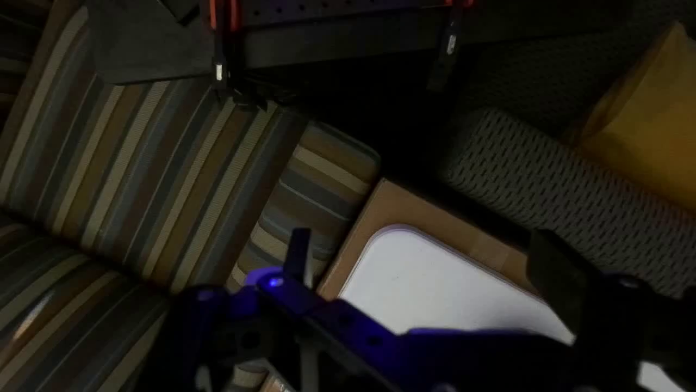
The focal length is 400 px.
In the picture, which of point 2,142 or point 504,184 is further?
point 2,142

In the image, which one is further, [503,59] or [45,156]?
[45,156]

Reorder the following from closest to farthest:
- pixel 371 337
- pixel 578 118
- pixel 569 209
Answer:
pixel 371 337 < pixel 569 209 < pixel 578 118

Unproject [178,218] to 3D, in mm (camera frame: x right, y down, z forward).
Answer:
(-356, 43, 828)

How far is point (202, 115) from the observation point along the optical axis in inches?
31.48

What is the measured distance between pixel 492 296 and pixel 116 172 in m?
0.76

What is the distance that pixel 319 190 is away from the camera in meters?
0.58

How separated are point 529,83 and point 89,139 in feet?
2.77

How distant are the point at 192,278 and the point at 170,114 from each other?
1.121ft

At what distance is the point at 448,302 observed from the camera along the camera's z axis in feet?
1.72

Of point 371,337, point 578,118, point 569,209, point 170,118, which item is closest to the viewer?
point 371,337

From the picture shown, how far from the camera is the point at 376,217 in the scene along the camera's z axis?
0.56 metres

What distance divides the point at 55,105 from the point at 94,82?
9.8 cm

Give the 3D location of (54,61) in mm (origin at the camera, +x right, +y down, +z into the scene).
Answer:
(-598, -275, 807)

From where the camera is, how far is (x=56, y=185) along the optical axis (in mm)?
837

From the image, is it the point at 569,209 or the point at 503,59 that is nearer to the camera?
the point at 569,209

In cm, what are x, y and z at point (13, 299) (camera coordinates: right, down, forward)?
(-57.7, 17.4, 68.6)

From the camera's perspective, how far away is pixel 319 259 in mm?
596

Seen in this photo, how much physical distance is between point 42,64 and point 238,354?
967 mm

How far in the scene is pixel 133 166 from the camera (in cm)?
82.1

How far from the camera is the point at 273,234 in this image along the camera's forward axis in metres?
0.59

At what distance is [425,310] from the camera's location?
52.8 cm

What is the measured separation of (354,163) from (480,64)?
0.29 metres
